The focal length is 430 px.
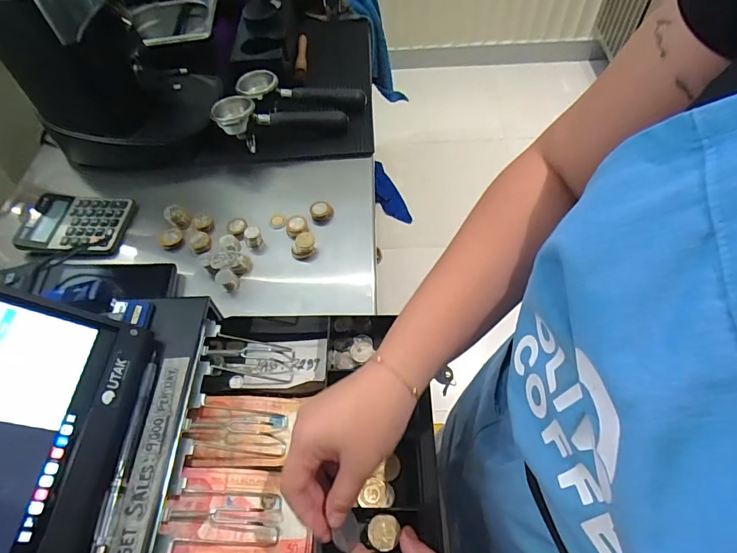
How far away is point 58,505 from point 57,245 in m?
0.44

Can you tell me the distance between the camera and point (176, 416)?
15.03 inches

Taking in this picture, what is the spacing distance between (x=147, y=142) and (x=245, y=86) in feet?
0.62

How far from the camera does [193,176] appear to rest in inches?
29.79

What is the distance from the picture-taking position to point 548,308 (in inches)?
9.32

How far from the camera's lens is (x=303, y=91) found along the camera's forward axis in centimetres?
74.9

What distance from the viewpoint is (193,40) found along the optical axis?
31.86 inches

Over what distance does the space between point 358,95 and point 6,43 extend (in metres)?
0.51

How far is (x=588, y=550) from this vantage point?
0.744 ft

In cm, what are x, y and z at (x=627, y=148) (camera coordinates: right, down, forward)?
(11.6, -5.7, 19.7)

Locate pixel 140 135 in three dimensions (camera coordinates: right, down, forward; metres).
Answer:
(-0.367, -0.227, 0.688)

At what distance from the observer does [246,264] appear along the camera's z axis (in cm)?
59.2

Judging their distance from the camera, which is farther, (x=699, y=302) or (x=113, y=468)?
(x=113, y=468)

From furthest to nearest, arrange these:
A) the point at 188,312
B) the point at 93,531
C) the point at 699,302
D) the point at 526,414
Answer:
the point at 188,312 → the point at 93,531 → the point at 526,414 → the point at 699,302

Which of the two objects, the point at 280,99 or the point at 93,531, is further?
the point at 280,99

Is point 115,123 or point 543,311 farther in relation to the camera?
point 115,123

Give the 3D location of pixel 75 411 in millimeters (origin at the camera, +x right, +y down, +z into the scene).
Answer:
(-238, 109, 343)

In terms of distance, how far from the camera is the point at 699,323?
0.15 meters

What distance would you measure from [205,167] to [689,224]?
72.2 centimetres

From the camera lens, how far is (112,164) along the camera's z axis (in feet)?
2.39

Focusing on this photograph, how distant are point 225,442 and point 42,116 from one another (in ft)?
2.01

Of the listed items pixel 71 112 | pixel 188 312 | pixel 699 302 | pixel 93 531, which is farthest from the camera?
pixel 71 112

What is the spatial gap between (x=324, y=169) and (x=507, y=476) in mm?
563
